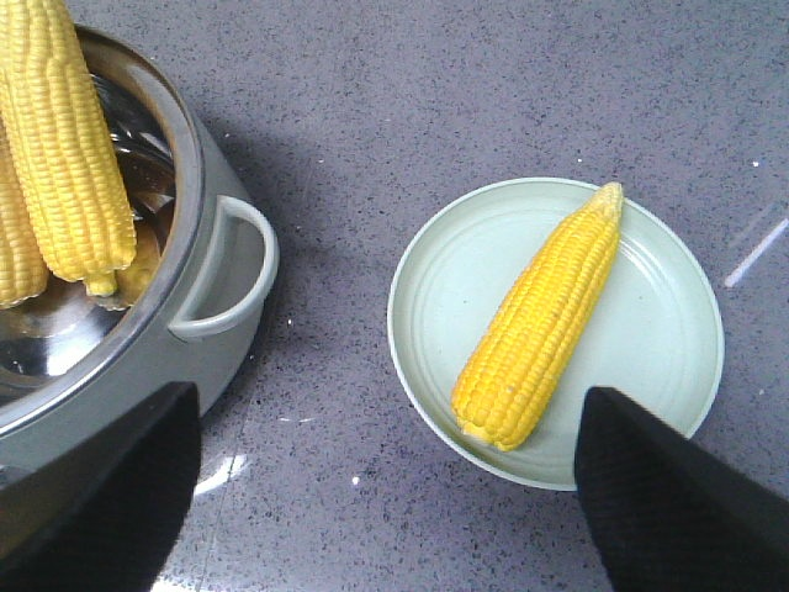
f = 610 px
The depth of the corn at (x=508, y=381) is 336mm.
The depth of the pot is 283mm.
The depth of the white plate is 383mm.
